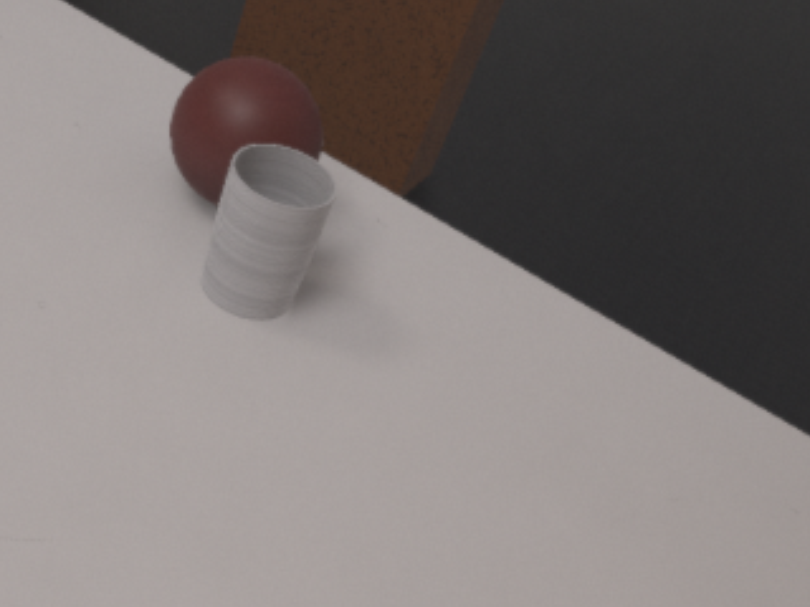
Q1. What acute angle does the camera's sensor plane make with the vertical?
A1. 35°

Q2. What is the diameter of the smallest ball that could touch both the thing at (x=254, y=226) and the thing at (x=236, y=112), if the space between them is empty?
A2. 10 mm

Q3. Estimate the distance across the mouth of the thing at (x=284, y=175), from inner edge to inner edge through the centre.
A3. 37 mm

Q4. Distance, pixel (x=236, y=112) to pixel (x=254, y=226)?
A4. 58 mm

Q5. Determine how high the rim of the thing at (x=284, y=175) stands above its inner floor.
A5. 49 mm

